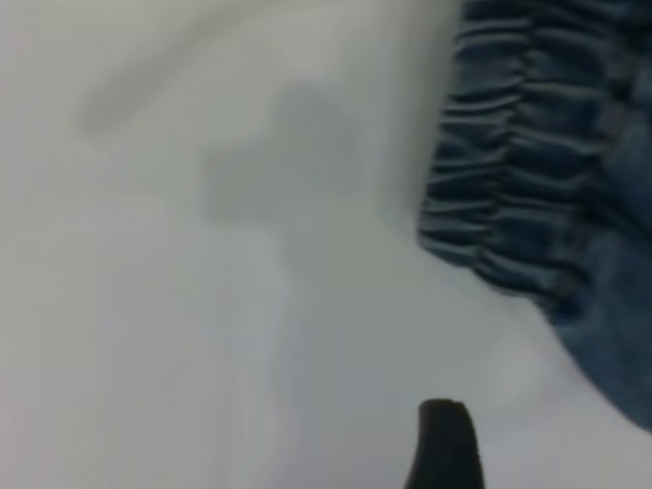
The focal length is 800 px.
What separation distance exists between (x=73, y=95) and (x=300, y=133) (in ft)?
0.21

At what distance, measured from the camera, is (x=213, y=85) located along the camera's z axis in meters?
0.23

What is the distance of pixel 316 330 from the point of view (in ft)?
0.82

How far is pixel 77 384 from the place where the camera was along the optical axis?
25.8 cm

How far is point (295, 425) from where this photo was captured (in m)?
0.26

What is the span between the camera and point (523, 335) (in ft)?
0.81

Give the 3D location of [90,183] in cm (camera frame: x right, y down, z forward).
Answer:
(-6.9, -1.8, 24.0)

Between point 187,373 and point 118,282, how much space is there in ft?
0.12

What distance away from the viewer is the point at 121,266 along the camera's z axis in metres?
0.25

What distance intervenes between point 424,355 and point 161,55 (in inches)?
4.70

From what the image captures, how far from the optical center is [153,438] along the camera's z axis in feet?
0.86

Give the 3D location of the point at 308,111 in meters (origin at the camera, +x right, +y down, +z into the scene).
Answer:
(-0.005, -0.038, 0.231)

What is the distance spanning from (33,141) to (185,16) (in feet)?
0.19

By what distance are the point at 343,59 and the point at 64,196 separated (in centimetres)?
9.2

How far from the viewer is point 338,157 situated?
0.772 ft

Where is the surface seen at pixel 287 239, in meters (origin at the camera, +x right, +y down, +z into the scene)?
(-0.012, -0.002, 0.243)

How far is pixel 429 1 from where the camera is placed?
222 millimetres

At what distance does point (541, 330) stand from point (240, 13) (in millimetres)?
130
